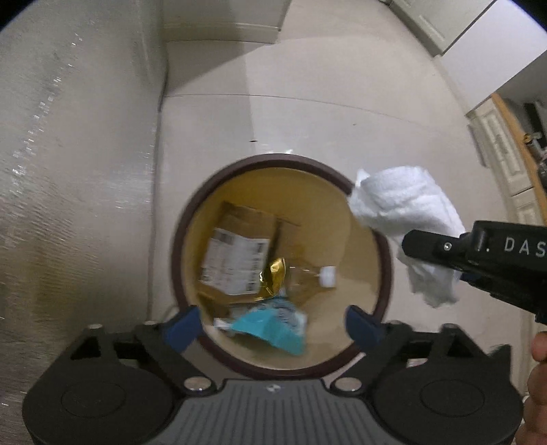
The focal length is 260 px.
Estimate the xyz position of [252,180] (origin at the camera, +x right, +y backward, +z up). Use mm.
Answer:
(-24, -286, 80)

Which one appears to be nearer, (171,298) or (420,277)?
(420,277)

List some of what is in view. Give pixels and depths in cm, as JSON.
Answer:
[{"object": "wall", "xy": [68, 170], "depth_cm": 18.0}, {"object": "bin", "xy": [184, 220], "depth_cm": 23.6}]

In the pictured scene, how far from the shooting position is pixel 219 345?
230 millimetres

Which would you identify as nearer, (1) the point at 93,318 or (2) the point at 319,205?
(1) the point at 93,318

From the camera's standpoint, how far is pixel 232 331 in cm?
30.6

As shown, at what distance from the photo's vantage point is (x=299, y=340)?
29.9cm

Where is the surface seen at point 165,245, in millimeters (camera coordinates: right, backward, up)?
(-214, -477, 8)

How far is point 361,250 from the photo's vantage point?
313mm

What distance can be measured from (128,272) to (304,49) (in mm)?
908

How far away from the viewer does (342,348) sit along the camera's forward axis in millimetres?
258

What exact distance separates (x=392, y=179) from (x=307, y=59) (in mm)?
834

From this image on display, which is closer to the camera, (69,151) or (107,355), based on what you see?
(107,355)

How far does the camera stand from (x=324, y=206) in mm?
324

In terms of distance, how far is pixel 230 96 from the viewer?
0.587 metres

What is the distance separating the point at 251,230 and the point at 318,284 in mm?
138

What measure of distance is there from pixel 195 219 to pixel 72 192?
0.452 feet

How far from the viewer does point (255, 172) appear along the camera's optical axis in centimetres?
27.8
